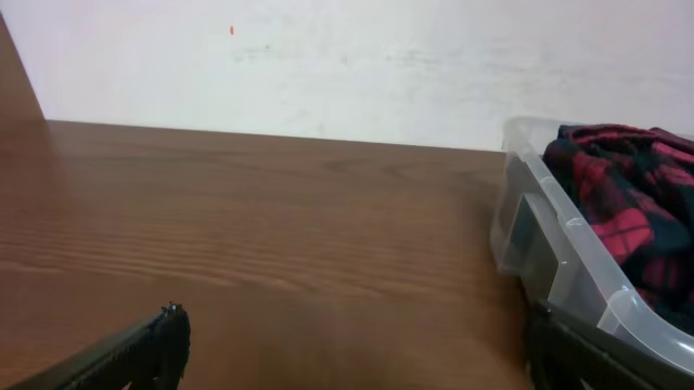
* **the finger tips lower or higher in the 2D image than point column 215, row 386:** higher
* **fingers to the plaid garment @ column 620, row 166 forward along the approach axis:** 6.7 inches
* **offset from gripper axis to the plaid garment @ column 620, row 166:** right by 7.9 inches and down by 0.8 inches
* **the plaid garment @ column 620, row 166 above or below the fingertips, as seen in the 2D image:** above
